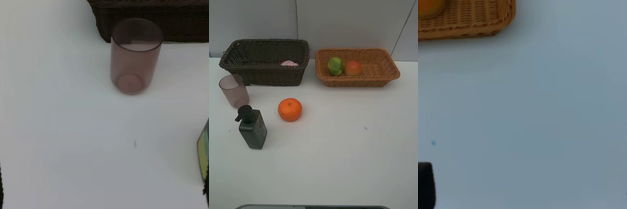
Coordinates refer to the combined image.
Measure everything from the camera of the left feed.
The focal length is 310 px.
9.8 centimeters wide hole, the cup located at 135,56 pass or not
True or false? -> True.
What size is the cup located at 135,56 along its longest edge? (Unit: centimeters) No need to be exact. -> 11
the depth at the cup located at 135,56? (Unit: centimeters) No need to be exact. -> 40
